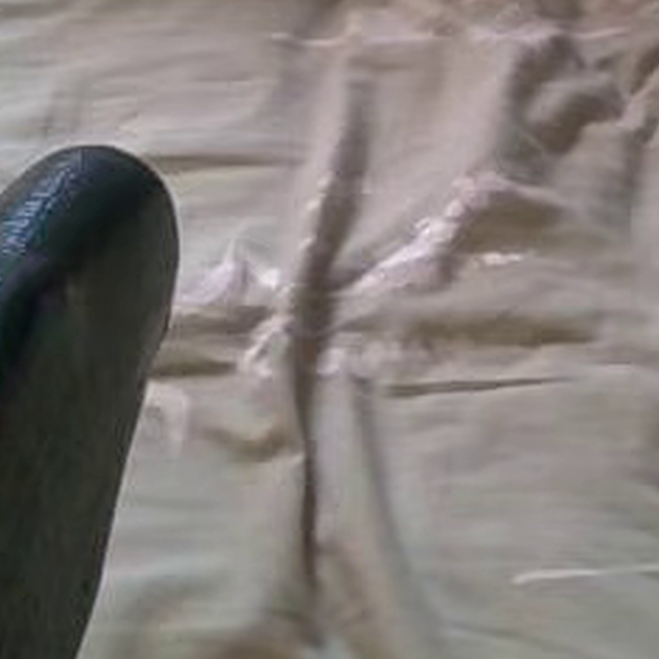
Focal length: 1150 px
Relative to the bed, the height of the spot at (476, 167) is zero centimetres.
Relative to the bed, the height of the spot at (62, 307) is twenty-nine centimetres.
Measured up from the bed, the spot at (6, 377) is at twenty-nine centimetres.
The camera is thirty-five centimetres above the bed.
